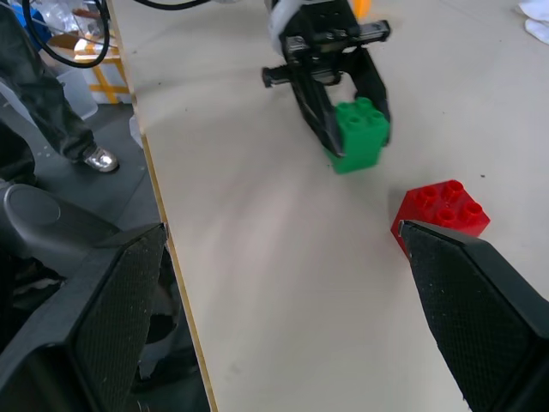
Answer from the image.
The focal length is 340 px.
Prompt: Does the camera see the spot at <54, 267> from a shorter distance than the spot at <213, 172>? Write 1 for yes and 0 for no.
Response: 0

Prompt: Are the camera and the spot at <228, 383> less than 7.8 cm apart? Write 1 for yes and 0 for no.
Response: 0

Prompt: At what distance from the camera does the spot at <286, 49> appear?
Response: Around 23.4 cm.

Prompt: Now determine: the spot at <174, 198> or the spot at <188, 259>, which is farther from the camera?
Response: The spot at <174, 198>.

